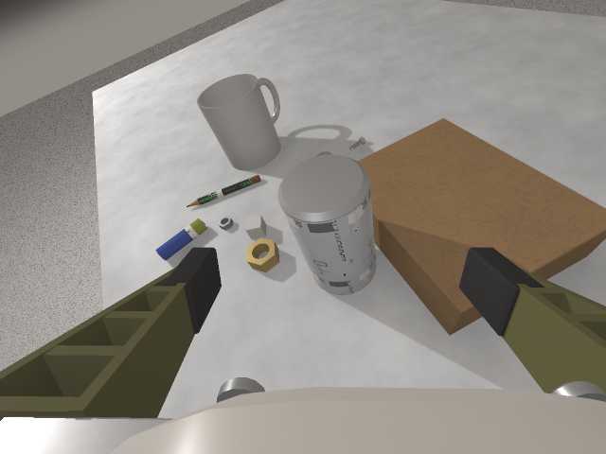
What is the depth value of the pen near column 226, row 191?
398 mm.
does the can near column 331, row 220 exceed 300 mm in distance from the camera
No.
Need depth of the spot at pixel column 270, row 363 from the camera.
246 mm.
